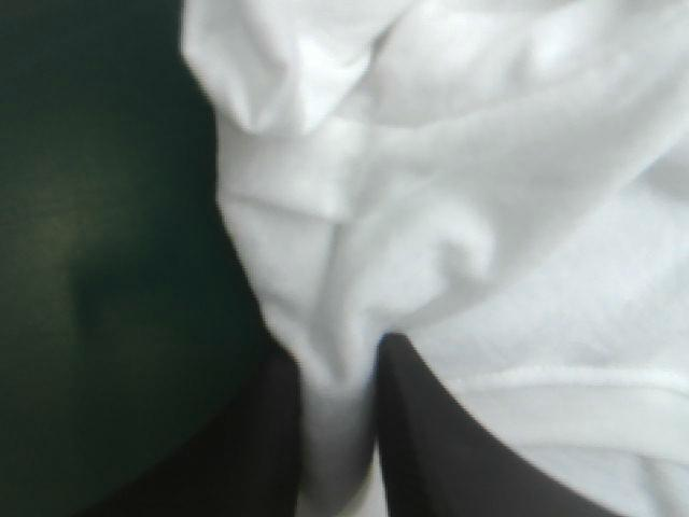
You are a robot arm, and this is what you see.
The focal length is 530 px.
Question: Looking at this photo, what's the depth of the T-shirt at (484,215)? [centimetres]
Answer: Around 11.9 cm.

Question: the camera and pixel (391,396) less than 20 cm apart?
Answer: Yes.

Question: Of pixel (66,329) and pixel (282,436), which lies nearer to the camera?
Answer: Pixel (282,436).

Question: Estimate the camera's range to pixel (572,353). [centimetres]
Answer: Around 13.3 cm.

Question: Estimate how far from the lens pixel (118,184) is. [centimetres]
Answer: Around 10.8 cm.

